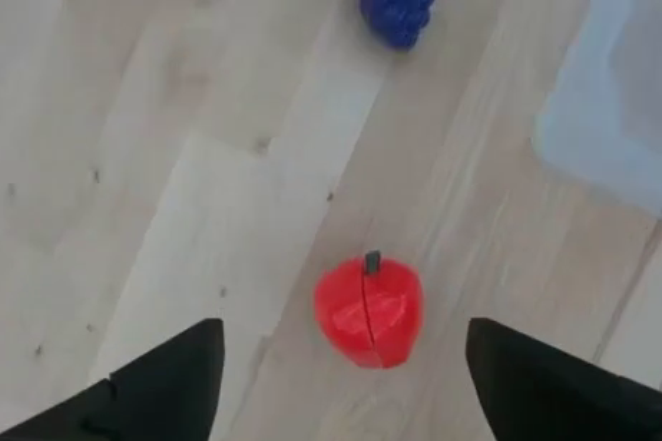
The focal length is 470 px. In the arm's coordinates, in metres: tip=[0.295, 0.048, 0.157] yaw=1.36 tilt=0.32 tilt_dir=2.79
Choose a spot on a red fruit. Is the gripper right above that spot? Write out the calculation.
Red fruit: pixel (368, 301)
Where the gripper would land: (316, 290)
Gap right in the image: about 0.026 m
Gap up in the image: about -0.005 m
Image right, in the arm's axes = (cos(yaw), sin(yaw)) = (cos(1.36), sin(1.36)) = (0.209, 0.978)
Image up, in the arm's axes = (-sin(yaw), cos(yaw)) = (-0.978, 0.209)
Move = gap right * image right + gap up * image up = 0.026 * (0.209, 0.978) + (-0.005) * (-0.978, 0.209) = (0.010, 0.024) m
Goal = tip + move = (0.295, 0.048) + (0.010, 0.024) = (0.305, 0.072) m
Length of the move = sqrt(0.010^2 + 0.024^2) = 0.026 m
Lined up (within 0.02 m)? 0.026 >= 0.02, so no
